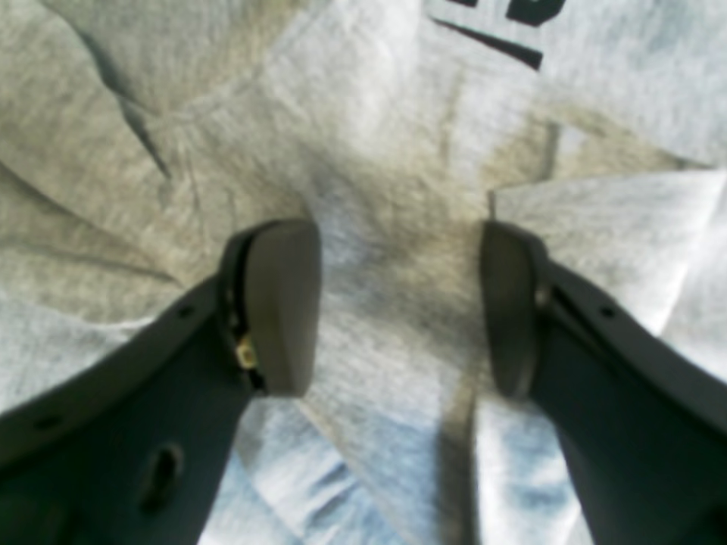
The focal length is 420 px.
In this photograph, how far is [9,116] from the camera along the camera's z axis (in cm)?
11.7

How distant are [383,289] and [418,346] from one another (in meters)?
0.019

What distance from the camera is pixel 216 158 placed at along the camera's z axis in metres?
0.116

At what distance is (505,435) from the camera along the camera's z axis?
11.5cm

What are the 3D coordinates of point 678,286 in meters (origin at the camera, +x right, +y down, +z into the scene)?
(0.082, 0.004, 0.101)

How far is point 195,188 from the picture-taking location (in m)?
0.113

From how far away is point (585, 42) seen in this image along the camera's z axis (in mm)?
107

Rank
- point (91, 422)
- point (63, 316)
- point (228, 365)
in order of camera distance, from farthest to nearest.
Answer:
point (63, 316) > point (228, 365) > point (91, 422)

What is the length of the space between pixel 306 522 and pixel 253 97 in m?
0.124

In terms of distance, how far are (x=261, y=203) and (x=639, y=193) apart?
98 millimetres

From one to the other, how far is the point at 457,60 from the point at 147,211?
0.303 feet

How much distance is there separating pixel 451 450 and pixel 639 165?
0.095 m

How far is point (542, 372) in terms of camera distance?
0.082m

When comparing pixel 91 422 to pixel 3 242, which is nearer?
pixel 91 422

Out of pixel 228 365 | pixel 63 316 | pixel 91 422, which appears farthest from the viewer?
pixel 63 316

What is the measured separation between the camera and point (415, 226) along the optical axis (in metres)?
0.114

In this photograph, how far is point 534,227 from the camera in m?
0.104

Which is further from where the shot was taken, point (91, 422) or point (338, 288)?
point (338, 288)

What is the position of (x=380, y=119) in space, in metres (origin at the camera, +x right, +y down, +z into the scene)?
(0.005, -0.042, 0.113)

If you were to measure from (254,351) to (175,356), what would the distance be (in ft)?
0.060

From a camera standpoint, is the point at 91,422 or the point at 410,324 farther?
the point at 410,324

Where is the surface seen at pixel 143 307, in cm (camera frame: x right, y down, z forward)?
(-5.9, 1.0, 11.7)

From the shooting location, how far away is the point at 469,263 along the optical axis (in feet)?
0.369
